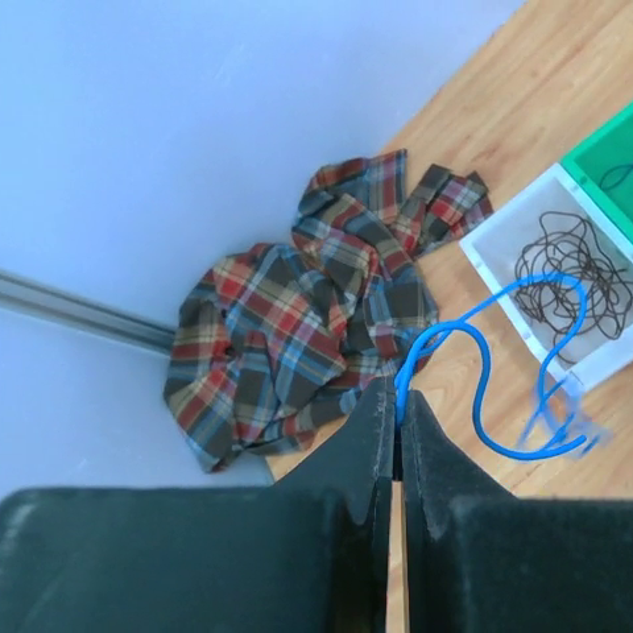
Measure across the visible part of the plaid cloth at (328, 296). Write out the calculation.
True size ≈ 45.8 cm
Opposite edges: (182, 428), (461, 177)
Size in the image = √((461 - 182)² + (428 - 177)²) = 375 px
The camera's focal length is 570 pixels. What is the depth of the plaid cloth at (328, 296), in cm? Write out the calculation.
Distance from the camera = focal length × true size / size in the image = 570 × 45.8 / 375 = 69.6 cm
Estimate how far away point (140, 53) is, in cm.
54.4
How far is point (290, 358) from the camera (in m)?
0.67
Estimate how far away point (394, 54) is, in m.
0.68
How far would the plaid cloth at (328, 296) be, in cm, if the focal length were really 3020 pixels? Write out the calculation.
Distance from the camera = focal length × true size / size in the image = 3020 × 45.8 / 375 = 368.8 cm
